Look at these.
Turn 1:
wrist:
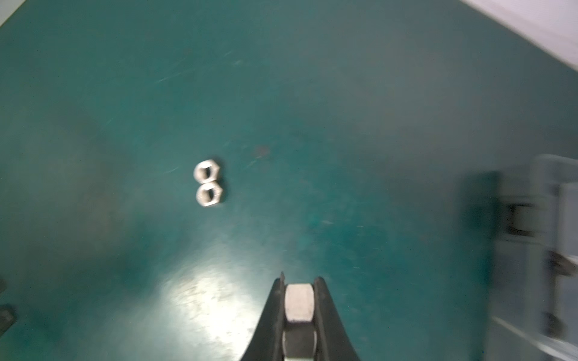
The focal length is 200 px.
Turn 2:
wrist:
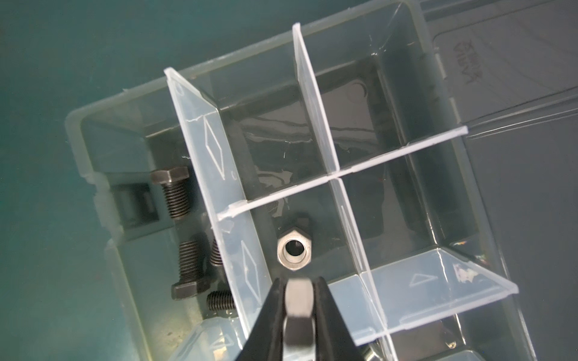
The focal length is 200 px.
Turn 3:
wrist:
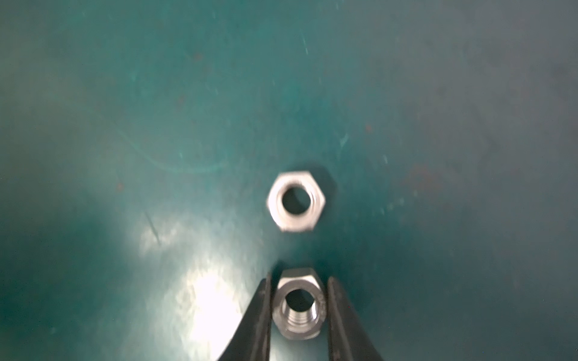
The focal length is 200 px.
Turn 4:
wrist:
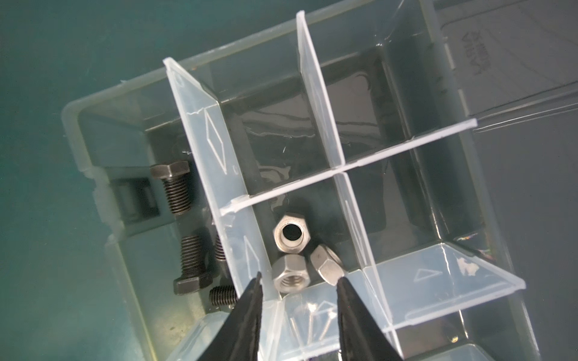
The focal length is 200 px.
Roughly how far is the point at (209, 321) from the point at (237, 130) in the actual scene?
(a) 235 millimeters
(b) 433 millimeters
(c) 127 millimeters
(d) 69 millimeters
(c)
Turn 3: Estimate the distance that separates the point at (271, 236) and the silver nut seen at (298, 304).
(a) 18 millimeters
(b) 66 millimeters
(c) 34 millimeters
(c)
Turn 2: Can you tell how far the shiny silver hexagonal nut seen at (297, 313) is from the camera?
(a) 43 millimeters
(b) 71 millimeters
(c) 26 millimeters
(b)
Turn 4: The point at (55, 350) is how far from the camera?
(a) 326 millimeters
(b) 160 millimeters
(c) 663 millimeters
(b)
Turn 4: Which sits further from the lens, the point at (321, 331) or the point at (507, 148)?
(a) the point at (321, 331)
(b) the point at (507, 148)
(b)
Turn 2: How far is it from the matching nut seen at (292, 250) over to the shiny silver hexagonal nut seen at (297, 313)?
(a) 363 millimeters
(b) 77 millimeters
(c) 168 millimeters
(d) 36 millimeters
(b)
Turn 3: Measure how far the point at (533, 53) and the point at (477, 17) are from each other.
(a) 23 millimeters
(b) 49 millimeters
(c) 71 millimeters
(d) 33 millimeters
(d)
